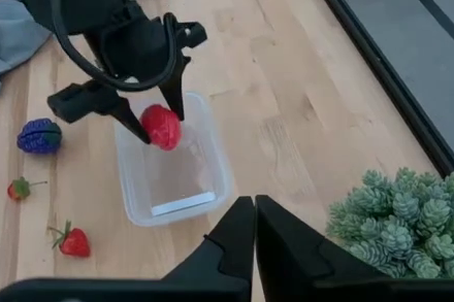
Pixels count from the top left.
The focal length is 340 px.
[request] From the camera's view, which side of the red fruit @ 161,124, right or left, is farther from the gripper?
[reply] Left.
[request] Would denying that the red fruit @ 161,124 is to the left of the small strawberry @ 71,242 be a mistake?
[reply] No.
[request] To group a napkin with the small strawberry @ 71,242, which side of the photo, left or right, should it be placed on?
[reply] Left.
